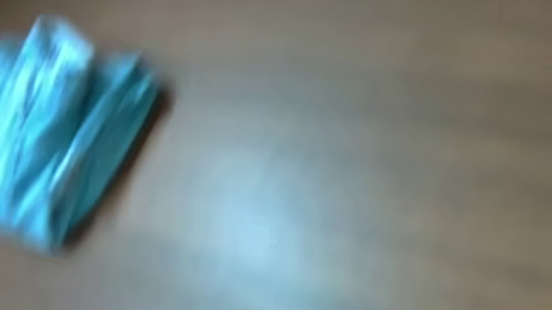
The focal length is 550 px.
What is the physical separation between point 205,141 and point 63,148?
12.7cm

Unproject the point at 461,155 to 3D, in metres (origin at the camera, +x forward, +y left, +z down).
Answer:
(0.410, -0.143, 0.000)

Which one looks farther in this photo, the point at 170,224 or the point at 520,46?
the point at 170,224

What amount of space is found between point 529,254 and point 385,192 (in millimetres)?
117

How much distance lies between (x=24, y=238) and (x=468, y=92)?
44.4cm

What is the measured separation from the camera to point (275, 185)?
1.541 feet

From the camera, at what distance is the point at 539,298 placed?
0.339 m

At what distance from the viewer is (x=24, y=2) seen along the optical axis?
30.68 inches

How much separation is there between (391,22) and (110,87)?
0.889 feet

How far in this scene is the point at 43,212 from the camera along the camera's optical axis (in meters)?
0.510

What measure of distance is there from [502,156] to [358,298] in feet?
0.494

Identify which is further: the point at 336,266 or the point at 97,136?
the point at 97,136

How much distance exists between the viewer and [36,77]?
526 millimetres

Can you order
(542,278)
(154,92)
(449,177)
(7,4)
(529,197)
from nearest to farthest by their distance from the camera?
(542,278) → (529,197) → (449,177) → (154,92) → (7,4)

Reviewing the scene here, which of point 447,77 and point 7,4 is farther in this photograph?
point 7,4

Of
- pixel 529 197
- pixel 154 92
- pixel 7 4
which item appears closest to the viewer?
pixel 529 197

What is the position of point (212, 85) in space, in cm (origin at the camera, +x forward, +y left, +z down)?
(55.7, 6.1, -6.8)

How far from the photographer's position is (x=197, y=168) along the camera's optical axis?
1.691 feet

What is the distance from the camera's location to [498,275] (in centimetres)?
35.8

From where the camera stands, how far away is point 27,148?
515 millimetres

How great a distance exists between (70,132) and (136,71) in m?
0.086

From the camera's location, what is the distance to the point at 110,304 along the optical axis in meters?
0.485

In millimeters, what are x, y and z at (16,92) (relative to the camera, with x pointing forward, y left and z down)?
(540, 239, -57)
